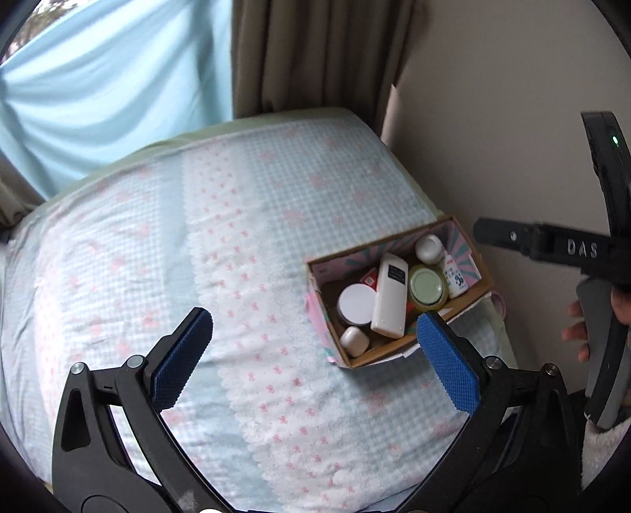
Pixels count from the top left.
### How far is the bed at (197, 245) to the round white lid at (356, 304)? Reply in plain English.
They're about 34.0 cm apart.

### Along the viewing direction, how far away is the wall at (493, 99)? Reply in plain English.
It's roughly 41.7 cm from the lens.

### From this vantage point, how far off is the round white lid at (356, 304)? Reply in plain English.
The depth is 38.5 cm.

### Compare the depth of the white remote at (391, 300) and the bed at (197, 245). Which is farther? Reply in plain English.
The bed lies farther out.

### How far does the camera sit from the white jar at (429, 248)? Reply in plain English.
I'd estimate 42.8 cm.

